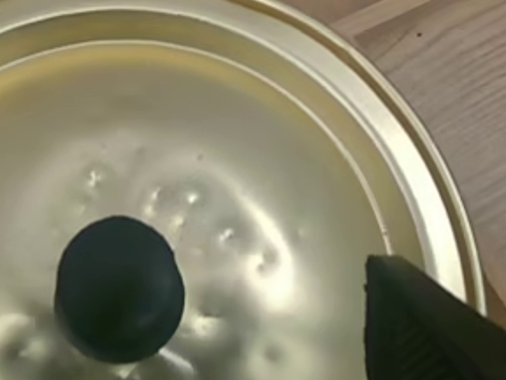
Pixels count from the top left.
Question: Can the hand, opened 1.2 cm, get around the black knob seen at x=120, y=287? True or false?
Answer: false

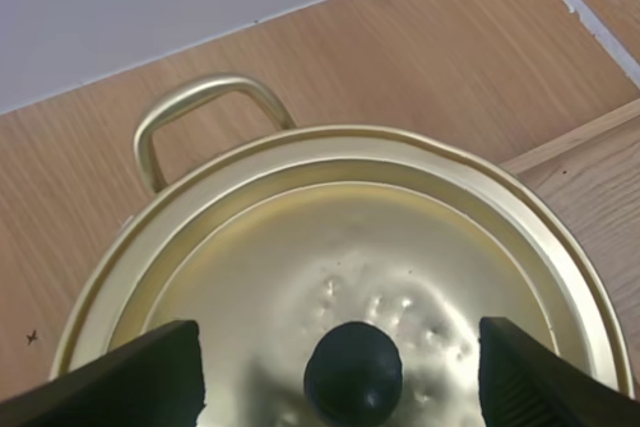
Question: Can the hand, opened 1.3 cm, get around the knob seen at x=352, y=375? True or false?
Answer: false

